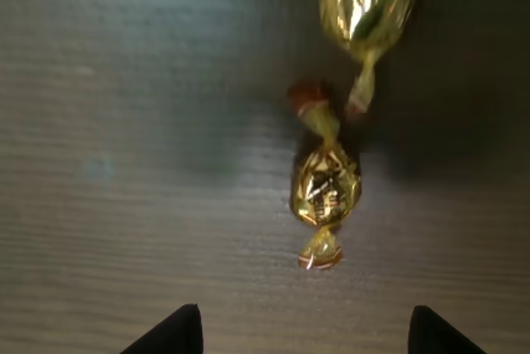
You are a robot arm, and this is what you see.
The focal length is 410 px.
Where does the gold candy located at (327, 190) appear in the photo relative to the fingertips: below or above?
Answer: above
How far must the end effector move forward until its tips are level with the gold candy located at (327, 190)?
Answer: 1.1 inches
